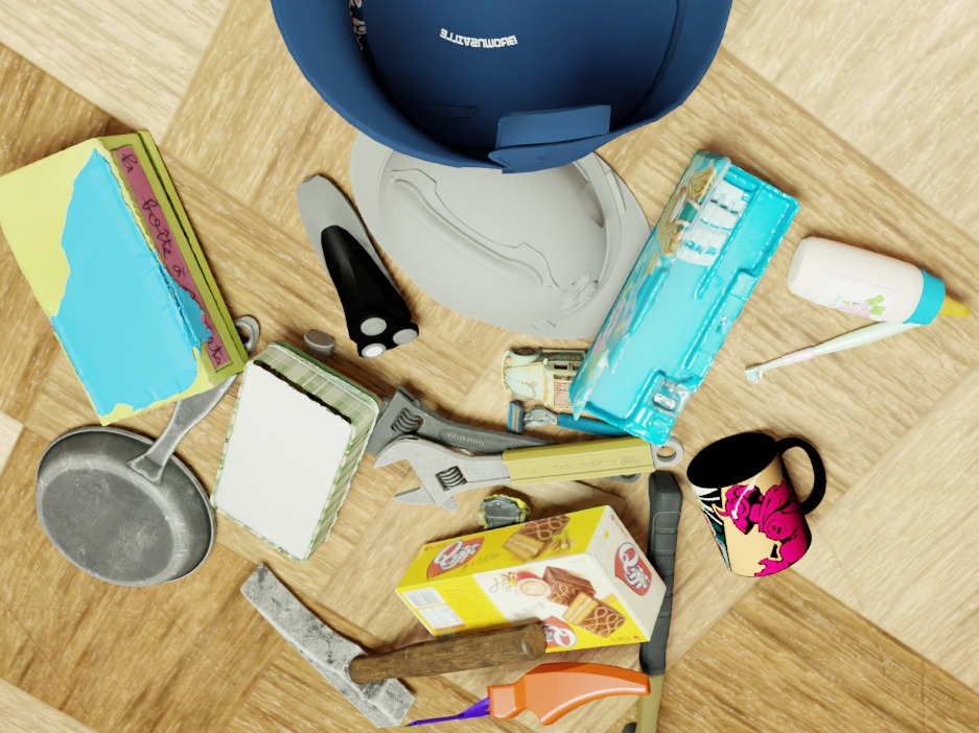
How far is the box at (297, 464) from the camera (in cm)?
86.0
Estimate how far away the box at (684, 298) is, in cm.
73.1
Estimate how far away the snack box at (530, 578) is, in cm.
87.3
